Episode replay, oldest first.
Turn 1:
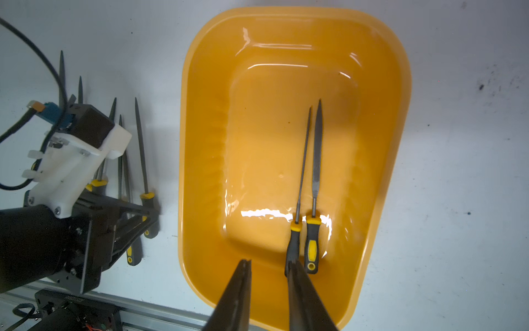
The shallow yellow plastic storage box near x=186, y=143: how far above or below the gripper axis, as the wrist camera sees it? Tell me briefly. 29 mm up.
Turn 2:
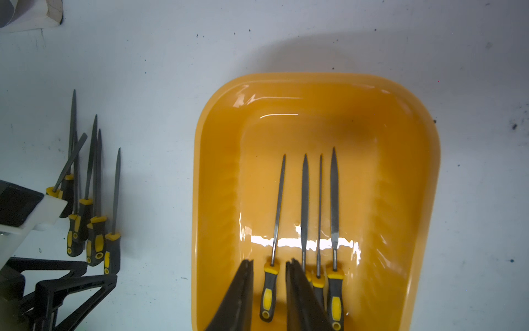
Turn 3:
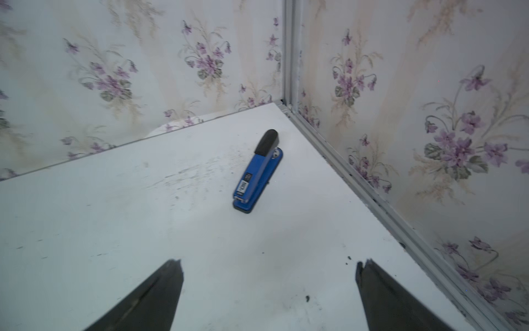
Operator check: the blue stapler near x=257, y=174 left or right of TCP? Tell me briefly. The blue stapler near x=257, y=174? left.
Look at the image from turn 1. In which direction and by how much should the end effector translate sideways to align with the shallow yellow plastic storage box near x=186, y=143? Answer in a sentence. My estimate is 73 mm left.
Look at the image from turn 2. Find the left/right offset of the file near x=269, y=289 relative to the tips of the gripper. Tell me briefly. Close to 3 mm right.
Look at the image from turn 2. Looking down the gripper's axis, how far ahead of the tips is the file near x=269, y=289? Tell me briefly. 62 mm more.
